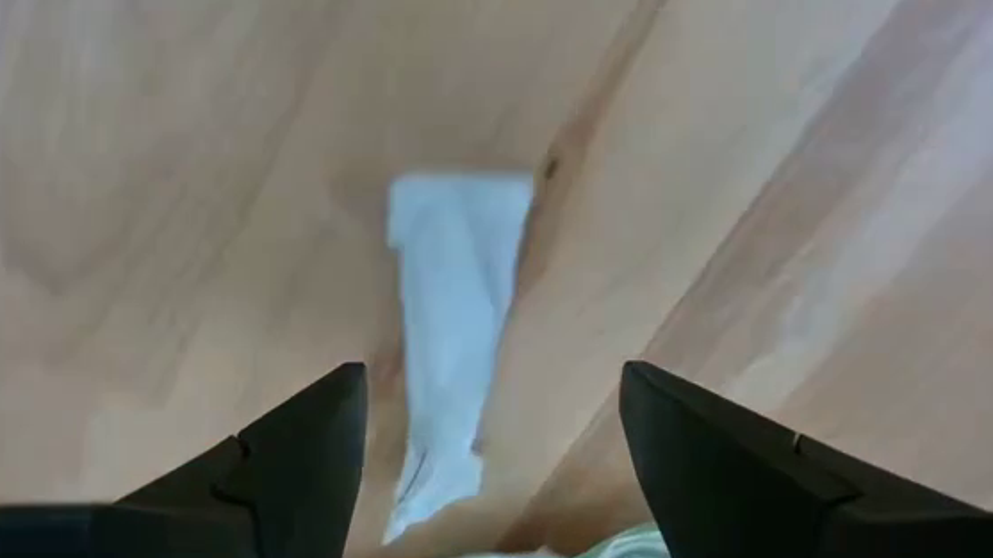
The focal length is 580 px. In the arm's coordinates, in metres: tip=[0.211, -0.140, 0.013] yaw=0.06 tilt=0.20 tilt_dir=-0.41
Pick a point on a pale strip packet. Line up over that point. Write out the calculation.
Pale strip packet: at (448, 339)
Spot straight below the gripper: (472, 340)
Error right in the image ≈ -0.006 m
Error up in the image ≈ 0.000 m
Image right, in the arm's axes = (cos(yaw), sin(yaw)) = (cos(0.06), sin(0.06)) = (0.998, 0.060)
Image up, in the arm's axes = (-sin(yaw), cos(yaw)) = (-0.060, 0.998)
Move = error right × image right + error up × image up = -0.006 × (0.998, 0.060) + 0.000 × (-0.060, 0.998) = (-0.006, 0.000) m
Goal = tip + move = (0.211, -0.140) + (-0.006, 0.000) = (0.205, -0.140) m
Distance to move = √((-0.006)² + 0.000²) = 0.006 m
Already lined up (within 0.02 m)? 0.006 < 0.02, so yes
